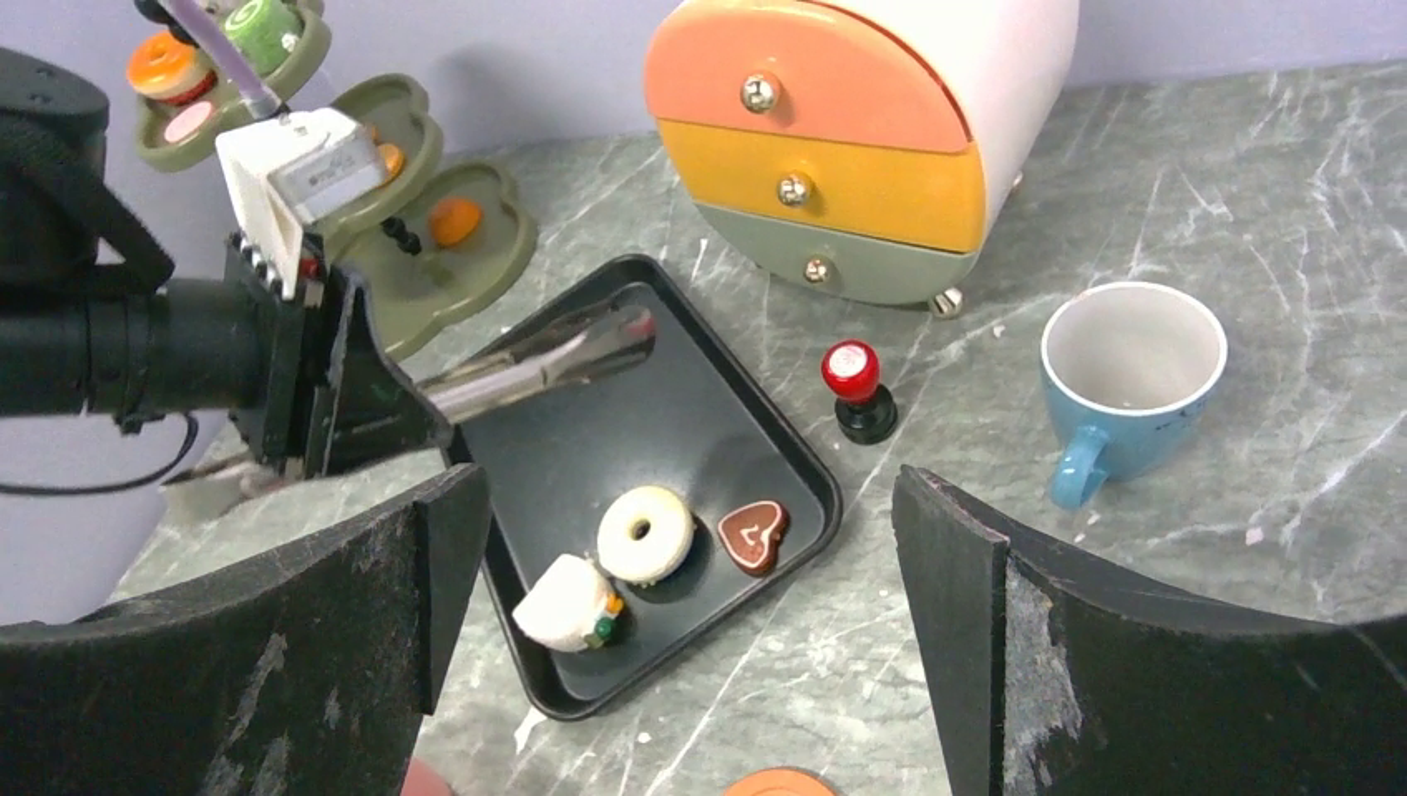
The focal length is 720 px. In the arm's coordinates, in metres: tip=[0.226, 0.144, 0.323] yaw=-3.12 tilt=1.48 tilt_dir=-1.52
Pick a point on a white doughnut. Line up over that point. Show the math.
White doughnut: at (637, 556)
Where the gripper would land: (895, 738)
Gap right in the image ≈ -0.150 m
Gap up in the image ≈ 0.115 m
Image right, in the arm's axes = (cos(yaw), sin(yaw)) = (cos(-3.12), sin(-3.12)) = (-1.000, -0.022)
Image up, in the arm's axes = (-sin(yaw), cos(yaw)) = (0.022, -1.000)
Move = gap right × image right + gap up × image up = -0.150 × (-1.000, -0.022) + 0.115 × (0.022, -1.000) = (0.153, -0.112) m
Goal = tip + move = (0.226, 0.144) + (0.153, -0.112) = (0.379, 0.032) m
Length of the move = √(0.153² + (-0.112)²) = 0.190 m
Already lined up (within 0.02 m)? 0.190 ≥ 0.02, so no
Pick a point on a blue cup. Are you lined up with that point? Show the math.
Blue cup: at (1135, 339)
Where the gripper would land: (895, 738)
Gap right in the image ≈ 0.168 m
Gap up in the image ≈ 0.182 m
Image right, in the arm's axes = (cos(yaw), sin(yaw)) = (cos(-3.12), sin(-3.12)) = (-1.000, -0.022)
Image up, in the arm's axes = (-sin(yaw), cos(yaw)) = (0.022, -1.000)
Move = gap right × image right + gap up × image up = 0.168 × (-1.000, -0.022) + 0.182 × (0.022, -1.000) = (-0.164, -0.186) m
Goal = tip + move = (0.226, 0.144) + (-0.164, -0.186) = (0.062, -0.042) m
Length of the move = √((-0.164)² + (-0.186)²) = 0.248 m
Lined up (within 0.02 m)? 0.248 ≥ 0.02, so no
